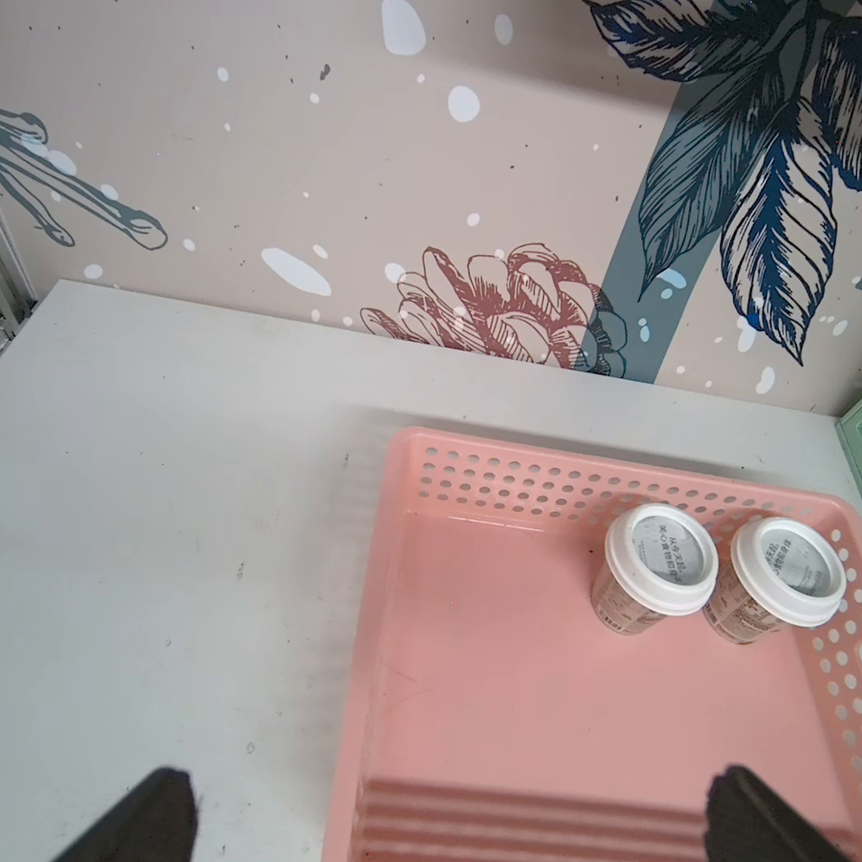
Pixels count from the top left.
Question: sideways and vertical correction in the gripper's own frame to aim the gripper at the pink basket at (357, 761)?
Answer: It's 0.045 m left and 0.143 m down in the gripper's frame.

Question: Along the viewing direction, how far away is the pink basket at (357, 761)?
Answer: Close to 0.261 m.

